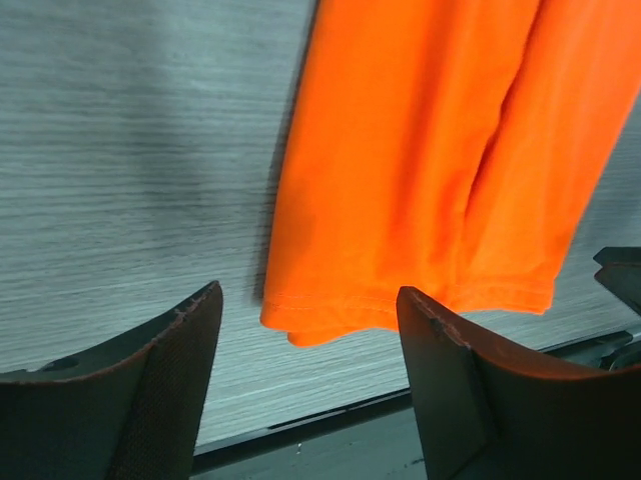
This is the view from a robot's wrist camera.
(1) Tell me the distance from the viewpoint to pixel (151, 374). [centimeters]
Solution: 8.1 cm.
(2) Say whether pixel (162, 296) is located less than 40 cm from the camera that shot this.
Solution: Yep.
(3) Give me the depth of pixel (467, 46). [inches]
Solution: 6.8 in.
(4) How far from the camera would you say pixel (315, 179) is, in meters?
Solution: 0.171 m.
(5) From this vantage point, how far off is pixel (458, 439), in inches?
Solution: 3.4 in.
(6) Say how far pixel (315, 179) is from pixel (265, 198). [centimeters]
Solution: 2.3 cm.
